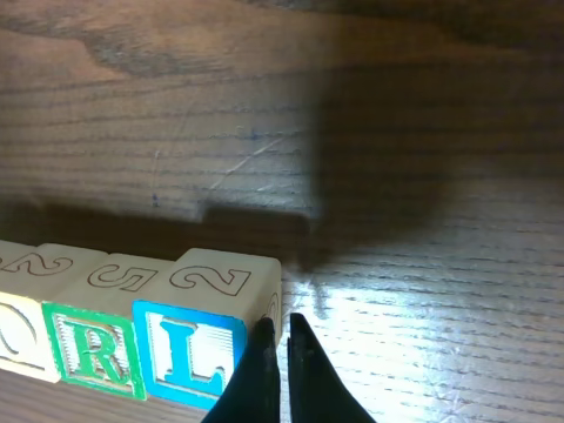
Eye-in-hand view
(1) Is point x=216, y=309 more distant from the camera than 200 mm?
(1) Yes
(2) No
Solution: 2
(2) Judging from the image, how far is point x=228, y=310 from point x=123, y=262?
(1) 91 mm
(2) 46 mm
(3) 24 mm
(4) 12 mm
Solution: 2
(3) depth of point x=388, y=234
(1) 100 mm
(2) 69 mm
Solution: 1
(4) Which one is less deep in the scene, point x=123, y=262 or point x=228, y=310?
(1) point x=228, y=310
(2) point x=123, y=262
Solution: 1
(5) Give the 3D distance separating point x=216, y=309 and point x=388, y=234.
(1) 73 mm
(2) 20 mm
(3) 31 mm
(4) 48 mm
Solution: 4
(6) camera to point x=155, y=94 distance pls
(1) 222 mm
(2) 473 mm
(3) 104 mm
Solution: 3
